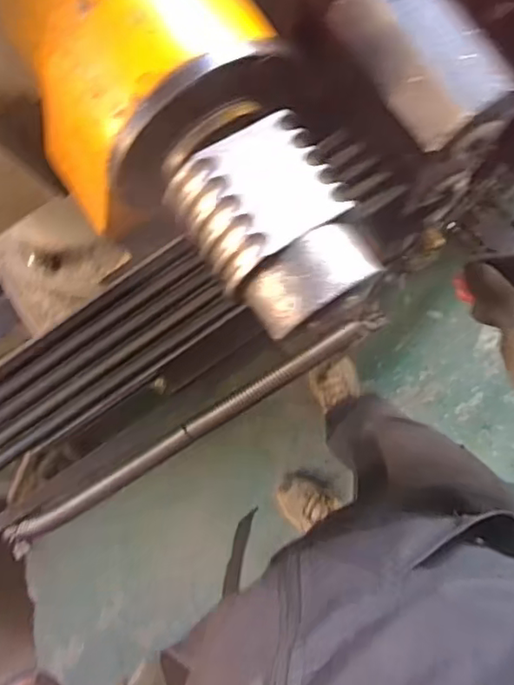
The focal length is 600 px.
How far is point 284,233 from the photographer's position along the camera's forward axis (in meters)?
0.303

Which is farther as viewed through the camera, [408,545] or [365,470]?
[365,470]

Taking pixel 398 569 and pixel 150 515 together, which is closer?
pixel 398 569

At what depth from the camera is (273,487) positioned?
4.853 ft

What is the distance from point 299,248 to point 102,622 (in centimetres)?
145.3

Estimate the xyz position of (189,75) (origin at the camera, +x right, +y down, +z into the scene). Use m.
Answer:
(-0.033, -0.131, 0.291)

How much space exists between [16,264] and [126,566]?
938 millimetres

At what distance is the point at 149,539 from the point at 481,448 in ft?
2.794

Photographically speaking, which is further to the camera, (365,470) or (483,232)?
(483,232)

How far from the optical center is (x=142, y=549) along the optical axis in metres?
1.520

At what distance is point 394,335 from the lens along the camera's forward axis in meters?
1.492

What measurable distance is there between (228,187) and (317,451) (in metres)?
1.192

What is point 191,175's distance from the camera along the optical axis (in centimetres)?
31.1

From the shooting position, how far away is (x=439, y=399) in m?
1.455

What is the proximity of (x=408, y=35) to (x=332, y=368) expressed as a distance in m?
1.118

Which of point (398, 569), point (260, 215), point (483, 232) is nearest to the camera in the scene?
point (260, 215)

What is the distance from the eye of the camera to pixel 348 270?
307 mm

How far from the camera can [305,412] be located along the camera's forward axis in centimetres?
144.9

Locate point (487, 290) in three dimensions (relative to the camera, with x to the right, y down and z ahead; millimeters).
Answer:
(192, -43, 495)

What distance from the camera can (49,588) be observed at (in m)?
1.462

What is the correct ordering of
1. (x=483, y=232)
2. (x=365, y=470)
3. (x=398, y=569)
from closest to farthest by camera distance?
(x=398, y=569)
(x=365, y=470)
(x=483, y=232)

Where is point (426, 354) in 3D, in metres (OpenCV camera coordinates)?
(0.422, 0.030, 1.478)

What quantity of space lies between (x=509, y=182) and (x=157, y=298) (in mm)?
1232
